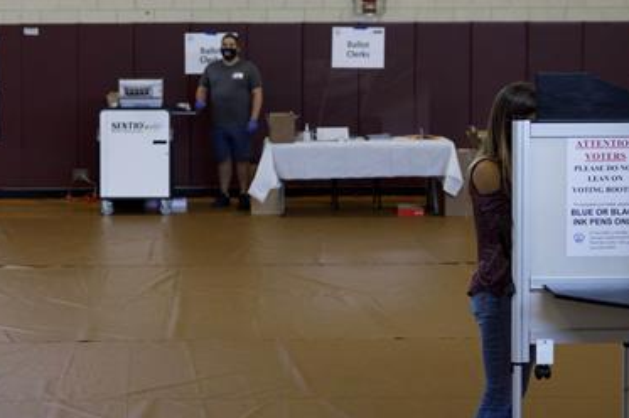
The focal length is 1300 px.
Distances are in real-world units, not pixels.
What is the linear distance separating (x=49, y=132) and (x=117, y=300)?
19.9 feet

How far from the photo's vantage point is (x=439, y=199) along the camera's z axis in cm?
1349

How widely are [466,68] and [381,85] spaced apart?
3.10 ft

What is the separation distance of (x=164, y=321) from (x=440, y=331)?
5.49 feet

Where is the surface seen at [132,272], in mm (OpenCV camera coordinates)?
(-1367, 474, 9723)

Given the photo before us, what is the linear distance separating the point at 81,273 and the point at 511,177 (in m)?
5.89

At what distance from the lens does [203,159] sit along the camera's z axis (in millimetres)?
14376

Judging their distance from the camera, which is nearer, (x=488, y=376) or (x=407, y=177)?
(x=488, y=376)

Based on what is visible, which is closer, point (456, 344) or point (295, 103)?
point (456, 344)

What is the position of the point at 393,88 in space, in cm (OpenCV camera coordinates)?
(87, -134, 1448)

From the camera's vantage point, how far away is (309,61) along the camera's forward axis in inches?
564

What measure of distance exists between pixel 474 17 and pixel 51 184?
505cm

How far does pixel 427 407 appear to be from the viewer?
20.0 feet

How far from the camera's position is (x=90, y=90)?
559 inches

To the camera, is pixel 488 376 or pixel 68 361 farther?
pixel 68 361

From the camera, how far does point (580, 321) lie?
4.42 meters

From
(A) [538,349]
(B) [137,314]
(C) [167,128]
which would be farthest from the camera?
(C) [167,128]

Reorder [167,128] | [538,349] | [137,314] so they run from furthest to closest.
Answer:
[167,128], [137,314], [538,349]

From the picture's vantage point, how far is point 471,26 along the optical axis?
14440 millimetres

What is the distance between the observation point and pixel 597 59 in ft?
47.8

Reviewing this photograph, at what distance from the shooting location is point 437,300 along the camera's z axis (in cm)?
867

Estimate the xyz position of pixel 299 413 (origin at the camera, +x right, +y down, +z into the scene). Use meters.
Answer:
(-0.07, 0.93, 5.98)

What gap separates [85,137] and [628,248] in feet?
34.6
